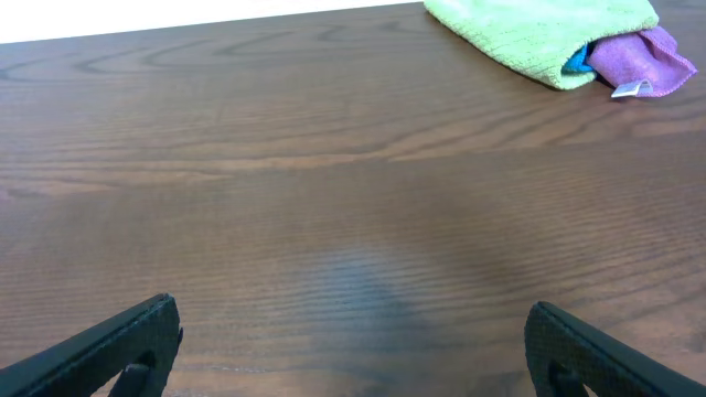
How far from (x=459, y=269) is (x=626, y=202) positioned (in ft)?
0.483

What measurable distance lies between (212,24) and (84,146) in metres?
0.284

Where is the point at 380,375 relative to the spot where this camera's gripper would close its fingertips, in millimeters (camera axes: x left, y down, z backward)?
(-18, 68, -110)

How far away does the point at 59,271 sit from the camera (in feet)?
0.868

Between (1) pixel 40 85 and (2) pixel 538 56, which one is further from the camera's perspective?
(1) pixel 40 85

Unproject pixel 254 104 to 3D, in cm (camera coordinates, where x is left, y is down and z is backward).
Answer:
(10.4, -10.1, -39.2)

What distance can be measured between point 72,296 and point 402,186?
0.256 m

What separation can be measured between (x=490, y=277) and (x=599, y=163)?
0.155 meters

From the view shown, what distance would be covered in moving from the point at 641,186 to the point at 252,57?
1.431 feet

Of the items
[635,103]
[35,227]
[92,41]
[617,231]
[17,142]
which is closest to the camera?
[617,231]

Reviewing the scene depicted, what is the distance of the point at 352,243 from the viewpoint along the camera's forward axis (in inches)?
10.41

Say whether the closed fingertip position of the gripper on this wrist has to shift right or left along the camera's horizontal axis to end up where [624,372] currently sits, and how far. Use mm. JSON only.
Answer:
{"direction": "right", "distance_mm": 47}

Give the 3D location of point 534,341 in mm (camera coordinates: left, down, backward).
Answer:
(-46, 36, -88)

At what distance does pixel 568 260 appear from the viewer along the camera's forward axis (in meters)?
0.244

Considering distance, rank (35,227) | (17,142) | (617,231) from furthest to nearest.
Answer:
(17,142)
(35,227)
(617,231)

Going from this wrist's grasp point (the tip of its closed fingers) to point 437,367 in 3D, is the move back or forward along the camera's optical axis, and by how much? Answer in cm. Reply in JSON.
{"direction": "forward", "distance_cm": 11.0}

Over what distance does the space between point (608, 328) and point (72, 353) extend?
0.849ft

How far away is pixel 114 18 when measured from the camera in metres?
0.566

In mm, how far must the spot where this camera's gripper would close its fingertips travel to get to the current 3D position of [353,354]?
132

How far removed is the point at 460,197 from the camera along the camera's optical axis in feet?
0.937

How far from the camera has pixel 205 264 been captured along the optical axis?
0.261 m

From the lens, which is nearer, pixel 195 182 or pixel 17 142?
pixel 195 182

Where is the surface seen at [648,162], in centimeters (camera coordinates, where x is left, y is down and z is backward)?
(-25.0, -2.9, -29.7)

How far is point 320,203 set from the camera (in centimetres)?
29.2

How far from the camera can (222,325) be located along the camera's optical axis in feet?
0.753

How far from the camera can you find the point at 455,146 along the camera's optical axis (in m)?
0.326

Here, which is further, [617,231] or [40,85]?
[40,85]
